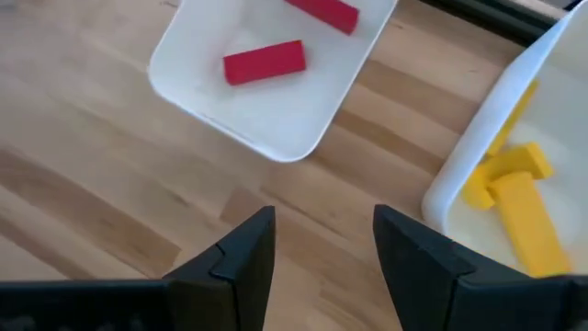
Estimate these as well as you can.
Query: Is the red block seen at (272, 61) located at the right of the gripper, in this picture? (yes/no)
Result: No.
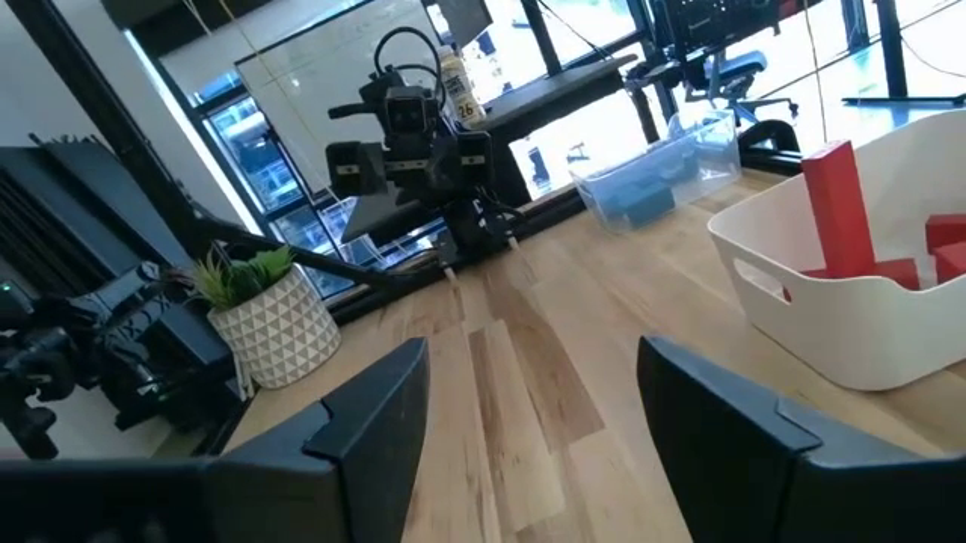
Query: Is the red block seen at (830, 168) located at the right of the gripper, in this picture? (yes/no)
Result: Yes.
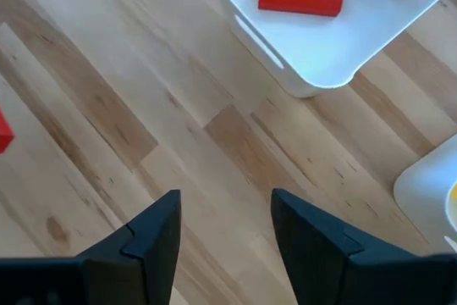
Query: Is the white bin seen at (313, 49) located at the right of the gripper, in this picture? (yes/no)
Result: Yes.
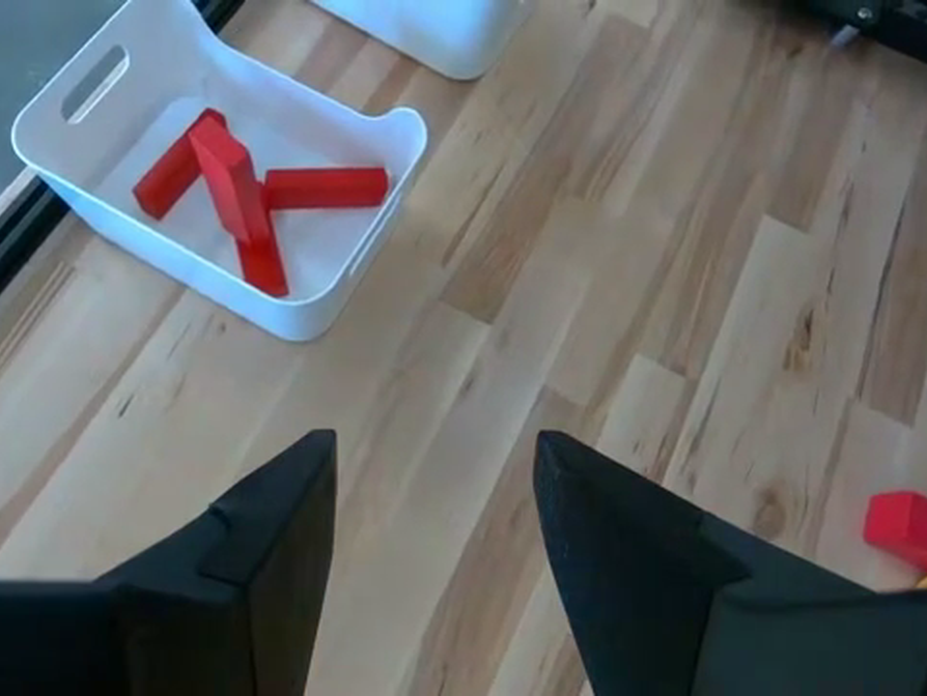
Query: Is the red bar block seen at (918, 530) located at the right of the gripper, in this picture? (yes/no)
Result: Yes.
